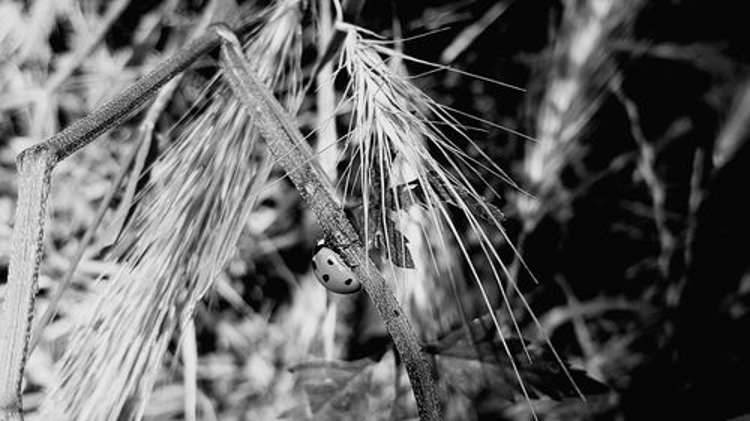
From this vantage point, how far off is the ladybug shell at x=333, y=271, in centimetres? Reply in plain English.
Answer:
From the lens, the ladybug shell at x=333, y=271 is about 12.1 centimetres away.
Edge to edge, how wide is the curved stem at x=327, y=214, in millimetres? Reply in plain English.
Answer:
A grasp on the curved stem at x=327, y=214 requires a jaw opening of about 3 millimetres.
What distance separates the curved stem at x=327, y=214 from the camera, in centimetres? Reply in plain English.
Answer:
Looking through the camera, the curved stem at x=327, y=214 is about 11.1 centimetres away.
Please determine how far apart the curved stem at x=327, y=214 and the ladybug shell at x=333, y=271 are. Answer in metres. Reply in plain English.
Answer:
The distance separating the curved stem at x=327, y=214 and the ladybug shell at x=333, y=271 is roughly 0.012 metres.
